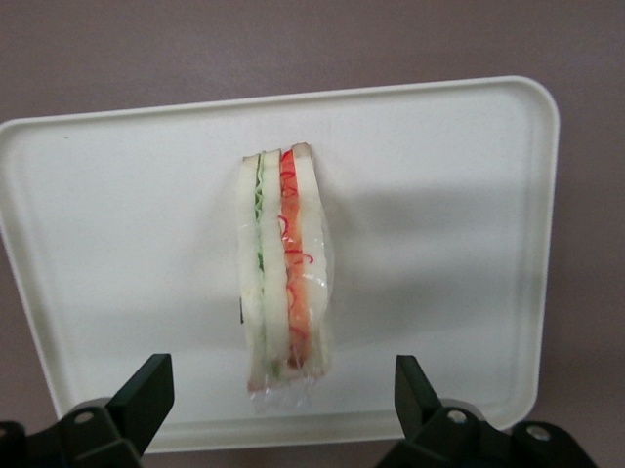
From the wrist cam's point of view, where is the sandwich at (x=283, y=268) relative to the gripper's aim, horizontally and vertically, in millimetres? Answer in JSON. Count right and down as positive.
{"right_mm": -5, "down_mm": -29}
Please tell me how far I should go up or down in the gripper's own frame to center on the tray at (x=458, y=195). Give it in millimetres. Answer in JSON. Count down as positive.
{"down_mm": -65}
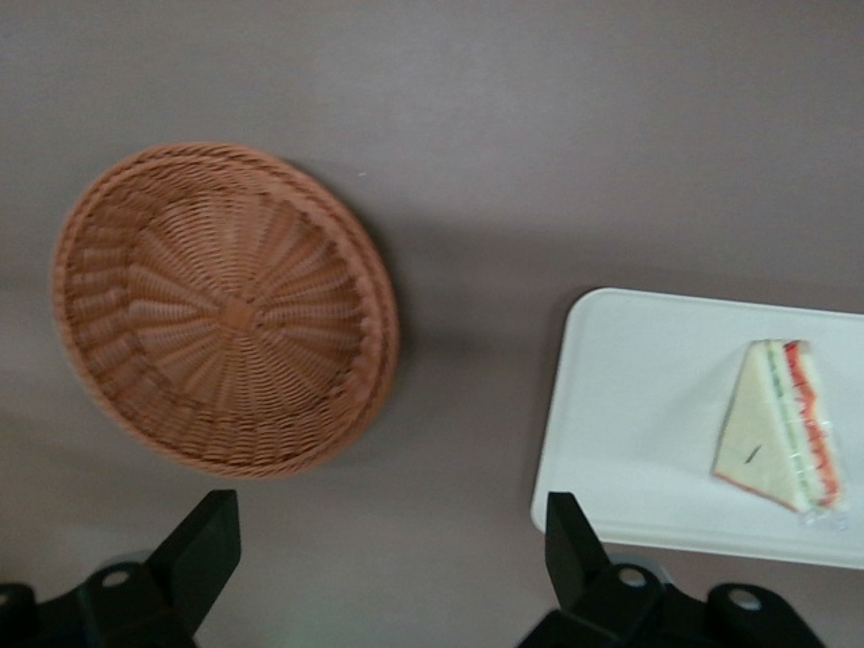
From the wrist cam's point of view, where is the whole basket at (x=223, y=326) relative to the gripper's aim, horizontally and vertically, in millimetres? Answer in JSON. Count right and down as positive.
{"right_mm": -180, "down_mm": -4}
